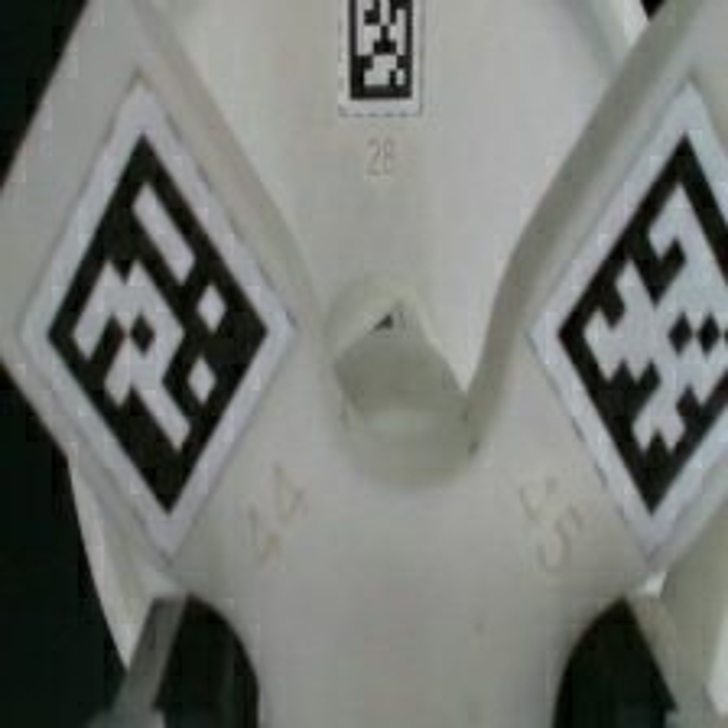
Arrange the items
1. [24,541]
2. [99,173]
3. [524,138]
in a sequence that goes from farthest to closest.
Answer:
[24,541]
[524,138]
[99,173]

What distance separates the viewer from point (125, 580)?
16.9 centimetres

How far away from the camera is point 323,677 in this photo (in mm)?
61

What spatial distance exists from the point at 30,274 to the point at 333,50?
116 millimetres

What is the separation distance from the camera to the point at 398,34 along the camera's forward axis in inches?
6.05

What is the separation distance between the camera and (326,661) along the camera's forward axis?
60 millimetres

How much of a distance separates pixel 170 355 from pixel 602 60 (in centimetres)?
14.4

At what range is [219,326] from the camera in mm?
53

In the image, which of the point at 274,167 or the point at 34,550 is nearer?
the point at 274,167

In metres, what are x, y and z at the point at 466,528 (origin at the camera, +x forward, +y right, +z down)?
(0.058, 0.011, 0.011)

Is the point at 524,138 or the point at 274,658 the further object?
the point at 524,138

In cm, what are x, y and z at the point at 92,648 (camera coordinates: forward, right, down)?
(18.7, -10.0, 5.9)

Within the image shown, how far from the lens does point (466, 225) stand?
0.162 m

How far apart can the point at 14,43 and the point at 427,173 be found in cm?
13.0

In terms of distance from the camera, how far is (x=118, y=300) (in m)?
0.052

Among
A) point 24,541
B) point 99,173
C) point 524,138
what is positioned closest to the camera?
point 99,173

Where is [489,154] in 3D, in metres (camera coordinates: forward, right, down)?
(0.159, 0.037, -0.035)

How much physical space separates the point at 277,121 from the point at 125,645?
0.348 ft

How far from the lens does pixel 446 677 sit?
6.1 cm

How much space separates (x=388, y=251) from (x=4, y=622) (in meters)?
0.158

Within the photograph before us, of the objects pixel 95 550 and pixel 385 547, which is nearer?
pixel 385 547

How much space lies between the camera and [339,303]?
6.25 inches

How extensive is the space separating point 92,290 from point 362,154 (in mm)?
114
